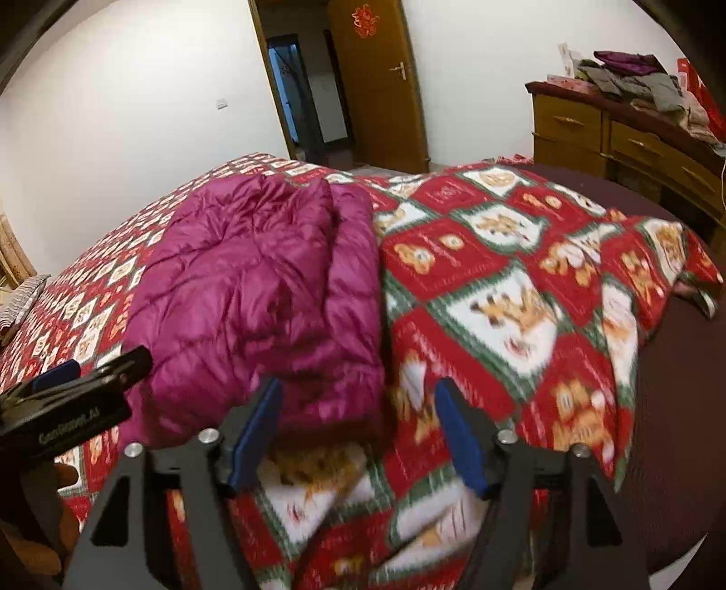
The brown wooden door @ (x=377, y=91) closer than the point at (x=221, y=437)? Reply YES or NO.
NO
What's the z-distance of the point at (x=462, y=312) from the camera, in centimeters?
The camera is 16.9 centimeters from the point at (x=462, y=312).
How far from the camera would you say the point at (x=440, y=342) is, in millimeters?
It's 156 millimeters away.
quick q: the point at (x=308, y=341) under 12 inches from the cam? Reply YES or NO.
YES
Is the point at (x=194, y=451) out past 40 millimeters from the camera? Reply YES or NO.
YES
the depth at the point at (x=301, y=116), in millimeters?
It's roughly 3068 millimeters from the lens.
